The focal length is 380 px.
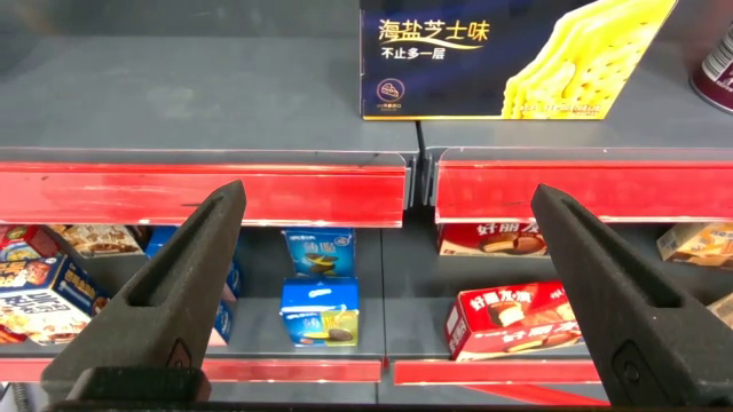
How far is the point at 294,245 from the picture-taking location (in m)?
0.529

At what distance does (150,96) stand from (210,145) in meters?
0.076

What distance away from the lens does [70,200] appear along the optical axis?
0.770 ft

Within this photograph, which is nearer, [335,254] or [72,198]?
[72,198]

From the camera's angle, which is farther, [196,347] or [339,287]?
[339,287]

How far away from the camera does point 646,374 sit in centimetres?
7.2

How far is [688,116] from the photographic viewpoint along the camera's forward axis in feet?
0.819

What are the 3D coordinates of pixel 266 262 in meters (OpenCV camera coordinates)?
(-0.163, 0.096, 0.622)

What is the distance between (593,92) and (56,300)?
1.982 feet

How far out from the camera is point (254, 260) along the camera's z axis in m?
0.625

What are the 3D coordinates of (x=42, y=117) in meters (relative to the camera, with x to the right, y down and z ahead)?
(-0.218, -0.060, 0.251)

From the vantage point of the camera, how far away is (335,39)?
1.016 ft

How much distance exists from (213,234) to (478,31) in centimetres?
18.0

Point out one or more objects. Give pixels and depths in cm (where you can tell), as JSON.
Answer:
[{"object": "cracker box", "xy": [517, 57], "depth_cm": 21.5}, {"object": "red price rails", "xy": [206, 191]}, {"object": "blue biscuit box", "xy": [321, 311], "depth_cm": 46.8}]

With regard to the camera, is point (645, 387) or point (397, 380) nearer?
point (645, 387)

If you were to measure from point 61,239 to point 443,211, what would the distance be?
66.0cm

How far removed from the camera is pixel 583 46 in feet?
0.685

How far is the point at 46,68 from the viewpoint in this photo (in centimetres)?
28.6
